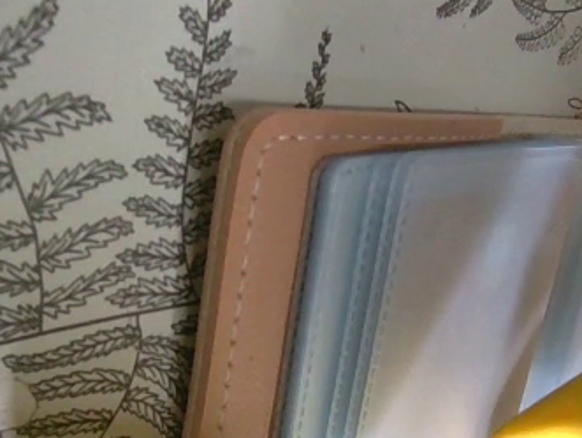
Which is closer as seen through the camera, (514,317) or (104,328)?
(104,328)

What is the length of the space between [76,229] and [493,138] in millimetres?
74

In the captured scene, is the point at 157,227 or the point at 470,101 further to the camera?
the point at 470,101

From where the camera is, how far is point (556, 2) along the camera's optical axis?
130 mm

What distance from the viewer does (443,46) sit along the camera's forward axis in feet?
0.353

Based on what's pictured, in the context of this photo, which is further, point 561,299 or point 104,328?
point 561,299

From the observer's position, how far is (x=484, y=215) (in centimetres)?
11.0

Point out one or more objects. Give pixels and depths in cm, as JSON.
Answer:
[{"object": "card holder", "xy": [350, 319], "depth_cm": 9.2}]

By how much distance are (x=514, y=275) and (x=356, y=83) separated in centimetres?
5.1

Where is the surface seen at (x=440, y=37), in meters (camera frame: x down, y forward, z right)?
(-0.026, 0.106, 0.022)

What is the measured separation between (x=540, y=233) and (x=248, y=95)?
0.070m

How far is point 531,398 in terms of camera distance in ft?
0.489

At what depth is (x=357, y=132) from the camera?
8.7cm

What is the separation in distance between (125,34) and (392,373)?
0.063 m

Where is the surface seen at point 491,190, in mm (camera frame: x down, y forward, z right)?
(-4, 110, 31)

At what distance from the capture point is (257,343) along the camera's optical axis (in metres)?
0.083

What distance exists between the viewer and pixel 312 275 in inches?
3.34

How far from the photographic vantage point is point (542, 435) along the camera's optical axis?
0.401 ft
